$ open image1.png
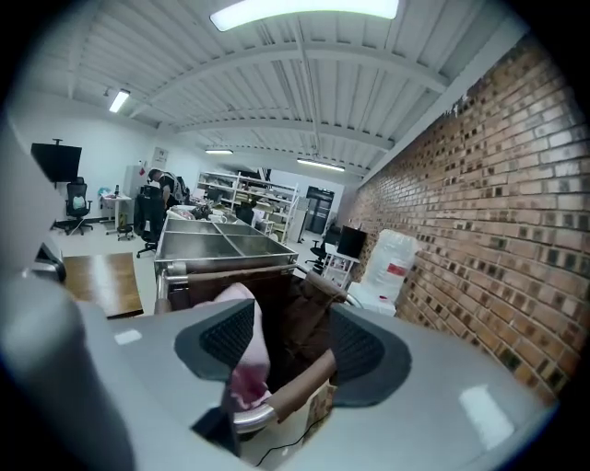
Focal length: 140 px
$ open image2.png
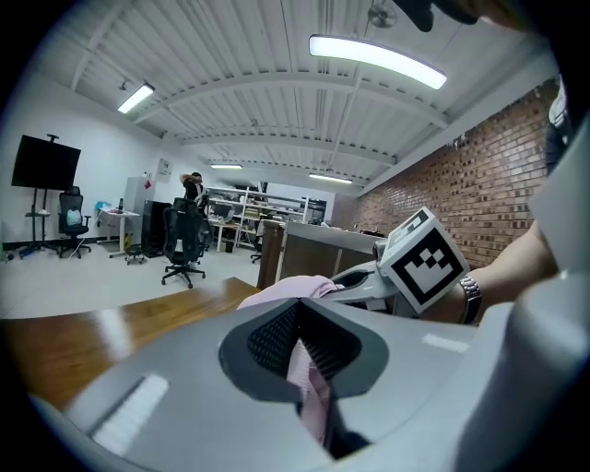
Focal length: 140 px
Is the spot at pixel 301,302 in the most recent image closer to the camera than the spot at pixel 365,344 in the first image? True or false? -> false
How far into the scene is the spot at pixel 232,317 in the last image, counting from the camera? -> 7.2 cm
